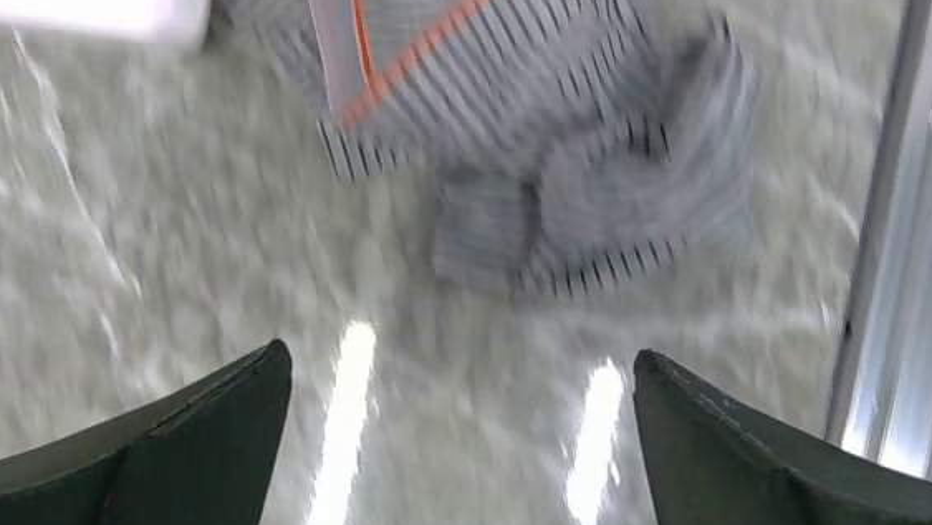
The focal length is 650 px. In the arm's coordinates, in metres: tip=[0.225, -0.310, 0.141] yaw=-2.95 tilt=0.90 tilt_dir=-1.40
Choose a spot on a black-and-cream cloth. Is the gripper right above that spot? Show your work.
Black-and-cream cloth: at (518, 116)
Where the gripper would land: (467, 332)
Gap right in the picture ≈ 0.020 m
Gap up in the picture ≈ 0.086 m
Picture right, in the arm's axes = (cos(yaw), sin(yaw)) = (cos(-2.95), sin(-2.95)) = (-0.982, -0.190)
Picture up, in the arm's axes = (-sin(yaw), cos(yaw)) = (0.190, -0.982)
Move = gap right · picture right + gap up · picture up = 0.020 · (-0.982, -0.190) + 0.086 · (0.190, -0.982) = (-0.003, -0.088) m
Target = tip + move = (0.225, -0.310) + (-0.003, -0.088) = (0.222, -0.398) m
Length of the move = √((-0.003)² + (-0.088)²) = 0.088 m
Lined up (within 0.02 m)? 0.088 ≥ 0.02, so no
